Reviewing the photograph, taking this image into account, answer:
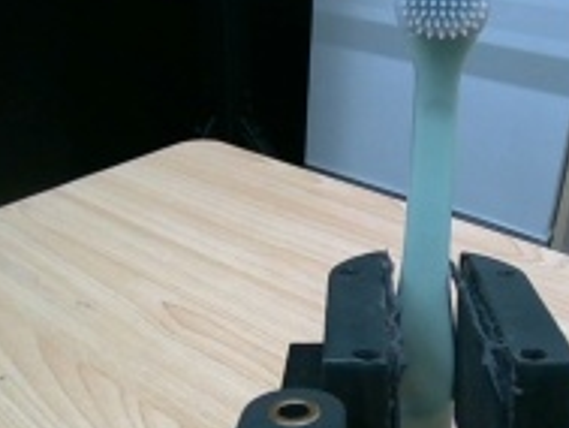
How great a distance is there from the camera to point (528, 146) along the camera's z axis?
58.73 inches

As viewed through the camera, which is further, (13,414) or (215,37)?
(215,37)

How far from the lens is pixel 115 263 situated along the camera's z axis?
38.0 cm

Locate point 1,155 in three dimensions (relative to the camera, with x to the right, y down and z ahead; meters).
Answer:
(-0.593, -0.120, 1.488)

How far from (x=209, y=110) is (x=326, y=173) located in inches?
17.80

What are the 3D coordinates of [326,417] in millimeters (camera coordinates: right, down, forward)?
(5, 22, 68)

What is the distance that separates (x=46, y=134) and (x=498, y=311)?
1566 mm

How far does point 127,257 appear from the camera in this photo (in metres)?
0.39

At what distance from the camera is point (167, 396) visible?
0.28m

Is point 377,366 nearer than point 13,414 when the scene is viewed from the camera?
Yes

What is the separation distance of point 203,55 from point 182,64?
189 millimetres

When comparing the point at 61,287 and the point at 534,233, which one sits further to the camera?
the point at 534,233

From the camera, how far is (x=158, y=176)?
0.49m

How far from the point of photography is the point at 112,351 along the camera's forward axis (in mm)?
308

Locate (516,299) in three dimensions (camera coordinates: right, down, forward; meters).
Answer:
(0.032, 0.012, 0.087)

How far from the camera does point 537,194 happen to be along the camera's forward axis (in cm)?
152.3

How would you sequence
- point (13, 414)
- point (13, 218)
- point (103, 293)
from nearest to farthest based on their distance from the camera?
1. point (13, 414)
2. point (103, 293)
3. point (13, 218)

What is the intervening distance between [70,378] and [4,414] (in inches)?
1.15

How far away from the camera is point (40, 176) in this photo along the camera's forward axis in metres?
1.56

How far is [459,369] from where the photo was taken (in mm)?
96

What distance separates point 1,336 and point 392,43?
1.46 metres

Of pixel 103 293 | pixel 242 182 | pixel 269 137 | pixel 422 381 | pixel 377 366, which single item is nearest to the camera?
pixel 377 366

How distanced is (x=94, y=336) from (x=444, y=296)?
0.819 ft
